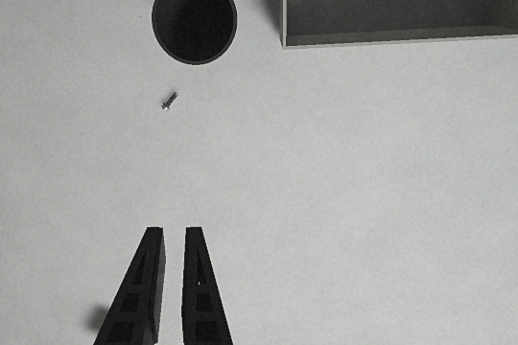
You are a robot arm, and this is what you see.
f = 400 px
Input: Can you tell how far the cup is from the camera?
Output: 0.396m.
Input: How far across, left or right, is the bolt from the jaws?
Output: 0.030m to the left.
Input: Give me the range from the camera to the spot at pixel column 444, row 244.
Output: 0.469m.
